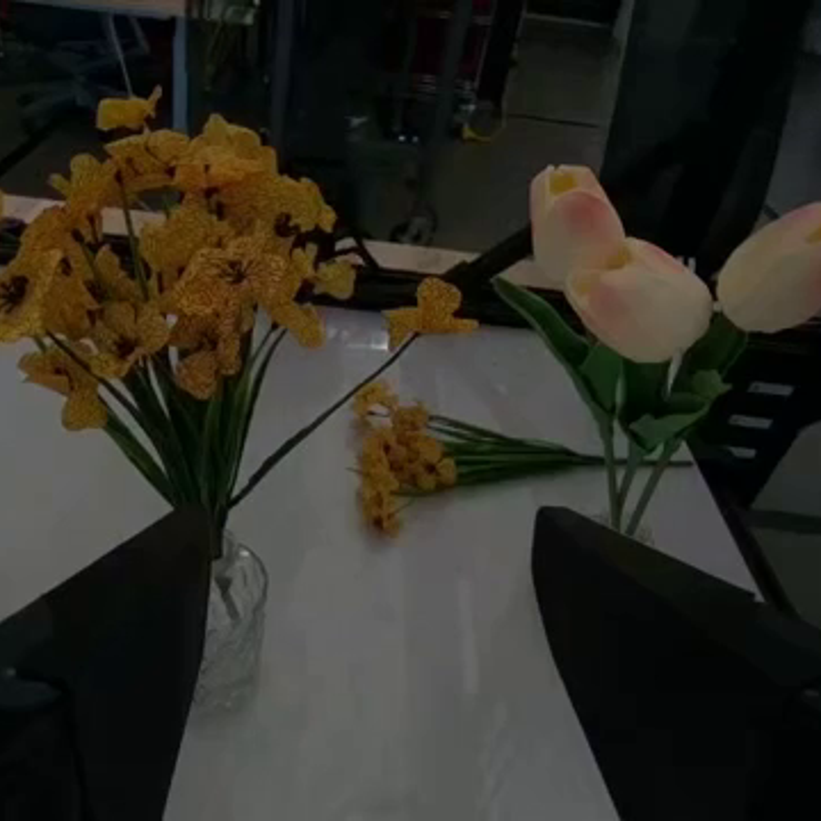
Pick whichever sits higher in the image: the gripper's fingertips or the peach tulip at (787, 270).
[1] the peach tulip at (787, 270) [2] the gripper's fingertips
1
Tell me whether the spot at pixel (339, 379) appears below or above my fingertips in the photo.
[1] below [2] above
2
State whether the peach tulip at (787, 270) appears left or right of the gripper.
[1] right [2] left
1
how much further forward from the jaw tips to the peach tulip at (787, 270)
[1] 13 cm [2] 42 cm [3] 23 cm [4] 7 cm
1
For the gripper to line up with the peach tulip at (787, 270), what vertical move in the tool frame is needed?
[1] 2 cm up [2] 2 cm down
1
